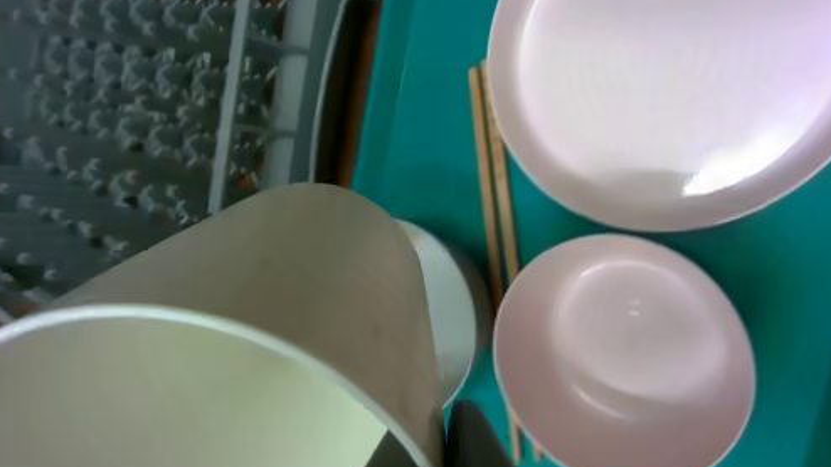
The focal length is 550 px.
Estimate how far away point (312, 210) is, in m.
0.113
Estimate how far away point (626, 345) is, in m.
0.285
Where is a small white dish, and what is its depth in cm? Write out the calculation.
Position in the image: (621, 345)
Edge pixels: (539, 446), (708, 278)
Size in the image = sqrt((708 - 539)^2 + (446 - 278)^2) = 238 px
True size ≈ 11.6 cm
Depth = focal length * true size / size in the image = 550 * 11.6 / 238 = 26.8 cm
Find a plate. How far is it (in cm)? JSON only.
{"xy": [697, 42], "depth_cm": 27.2}
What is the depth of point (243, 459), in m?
0.119
